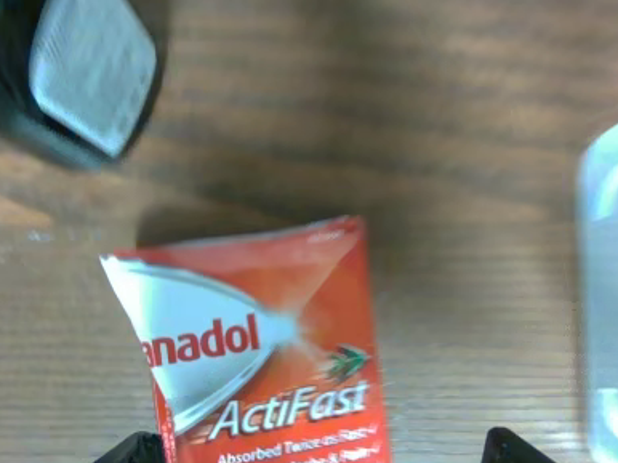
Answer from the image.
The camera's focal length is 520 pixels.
<question>Would sliding the bottle at (x=26, y=55) a little leftward in the image bring it nearer to the red Panadol ActiFast packet at (x=247, y=305)?</question>
<answer>No.</answer>
<question>Suppose a half-photo thumbnail must include the bottle at (x=26, y=55). Which half, left or right, should it show?</question>
<answer>Left.</answer>
